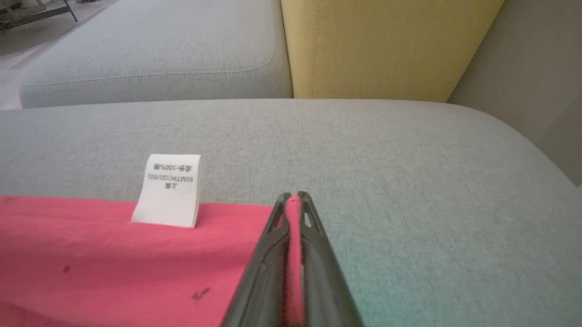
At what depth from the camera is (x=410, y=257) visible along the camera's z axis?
152mm

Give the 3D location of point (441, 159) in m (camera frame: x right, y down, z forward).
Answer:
(0.148, -0.022, 0.219)

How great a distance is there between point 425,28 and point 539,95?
0.184 metres

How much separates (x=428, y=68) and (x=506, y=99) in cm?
12.8

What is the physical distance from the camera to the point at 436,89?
1.333 feet

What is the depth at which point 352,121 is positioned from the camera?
262mm

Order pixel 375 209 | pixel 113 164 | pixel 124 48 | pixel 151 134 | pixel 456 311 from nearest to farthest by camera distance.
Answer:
pixel 456 311 < pixel 375 209 < pixel 113 164 < pixel 151 134 < pixel 124 48

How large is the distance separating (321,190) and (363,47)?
0.915ft

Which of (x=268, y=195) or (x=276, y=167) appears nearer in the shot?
(x=268, y=195)

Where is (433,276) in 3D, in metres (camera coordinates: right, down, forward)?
(0.092, 0.062, 0.144)

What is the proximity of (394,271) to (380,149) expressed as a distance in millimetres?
122

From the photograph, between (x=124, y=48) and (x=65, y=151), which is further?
(x=124, y=48)

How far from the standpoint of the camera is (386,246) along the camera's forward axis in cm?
15.6

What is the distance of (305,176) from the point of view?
193mm

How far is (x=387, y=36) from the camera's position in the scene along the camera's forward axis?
328mm

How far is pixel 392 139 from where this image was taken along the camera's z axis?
0.237 m

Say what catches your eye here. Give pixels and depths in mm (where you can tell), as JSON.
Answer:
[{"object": "yellow back cushion", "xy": [386, 45], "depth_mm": 338}, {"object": "white care label", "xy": [168, 189]}]

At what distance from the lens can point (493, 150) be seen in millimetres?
240
